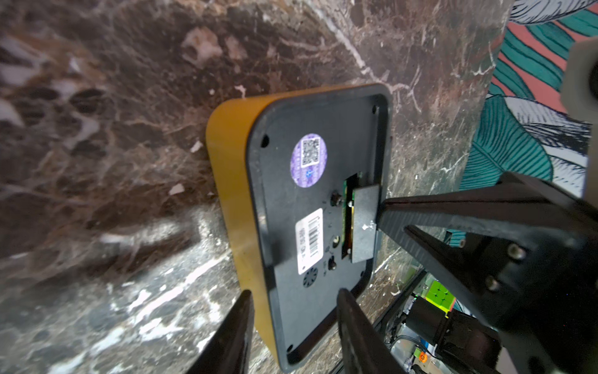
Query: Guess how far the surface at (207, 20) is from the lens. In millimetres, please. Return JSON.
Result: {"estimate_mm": 87}
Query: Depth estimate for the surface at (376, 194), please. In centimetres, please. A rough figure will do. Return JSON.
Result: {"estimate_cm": 13}
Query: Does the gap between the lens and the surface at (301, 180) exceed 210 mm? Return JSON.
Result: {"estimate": false}
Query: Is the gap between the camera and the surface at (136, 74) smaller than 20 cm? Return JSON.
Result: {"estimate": true}
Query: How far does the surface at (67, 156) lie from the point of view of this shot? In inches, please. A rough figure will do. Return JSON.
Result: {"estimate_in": 3}
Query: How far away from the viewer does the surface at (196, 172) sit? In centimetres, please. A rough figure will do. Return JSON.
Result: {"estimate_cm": 10}
